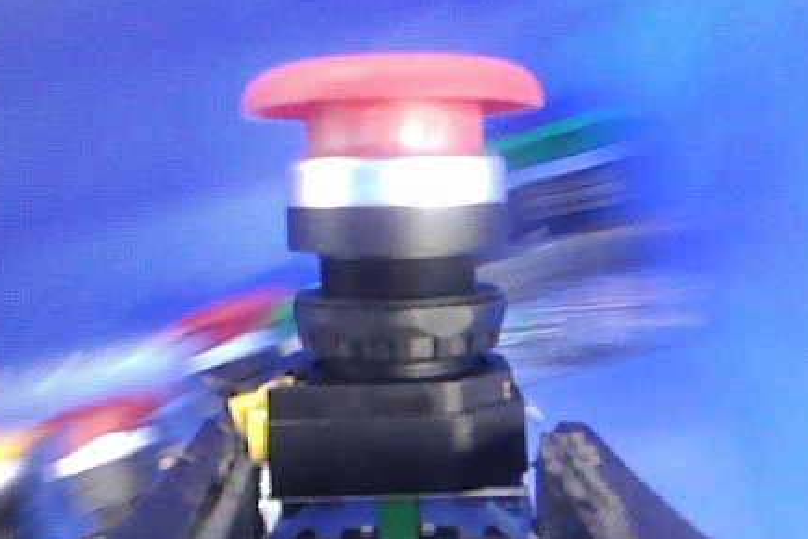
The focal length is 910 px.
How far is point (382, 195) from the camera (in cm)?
10.8
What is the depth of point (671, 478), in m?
0.30
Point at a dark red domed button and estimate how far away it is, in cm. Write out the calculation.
Position in the image: (366, 104)
Edge pixels: (243, 105), (540, 105)
Span in the image = 540 - 243 = 297 px
Real span: about 3.7 cm
Distance = focal length * real span / span in the image = 910 * 3.7 / 297 = 11.3 cm
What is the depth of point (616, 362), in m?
0.31
